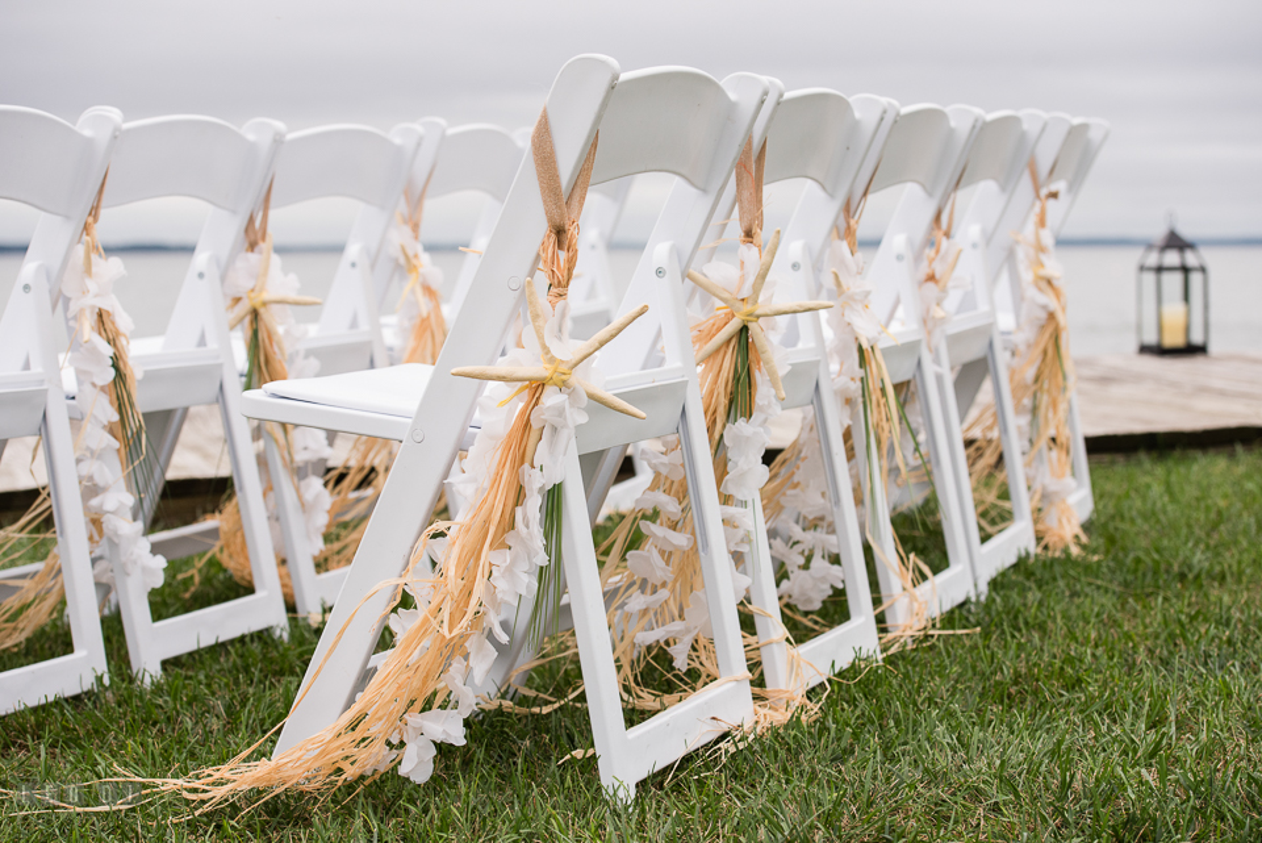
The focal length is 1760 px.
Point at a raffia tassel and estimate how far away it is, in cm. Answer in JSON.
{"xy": [404, 663], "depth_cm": 182.3}
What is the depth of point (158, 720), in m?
2.147
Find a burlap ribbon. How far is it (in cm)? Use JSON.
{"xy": [559, 208], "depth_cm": 172.7}
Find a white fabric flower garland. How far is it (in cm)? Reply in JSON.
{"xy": [519, 538], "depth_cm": 177.2}
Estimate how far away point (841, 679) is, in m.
2.208
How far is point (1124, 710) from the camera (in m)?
2.083
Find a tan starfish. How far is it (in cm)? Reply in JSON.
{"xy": [556, 366], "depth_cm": 174.3}
